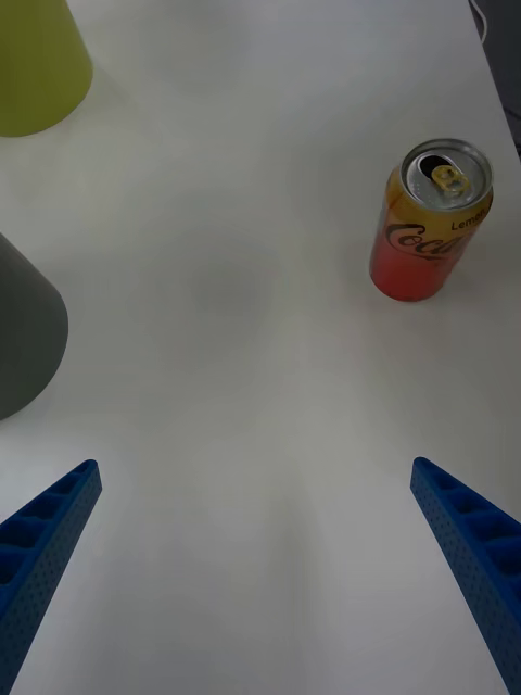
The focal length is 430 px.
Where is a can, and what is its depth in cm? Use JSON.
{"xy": [432, 224], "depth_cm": 25.9}
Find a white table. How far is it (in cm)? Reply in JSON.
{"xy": [250, 357], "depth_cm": 36.6}
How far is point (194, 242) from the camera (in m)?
0.413
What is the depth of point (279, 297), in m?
0.381
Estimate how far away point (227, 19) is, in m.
0.507
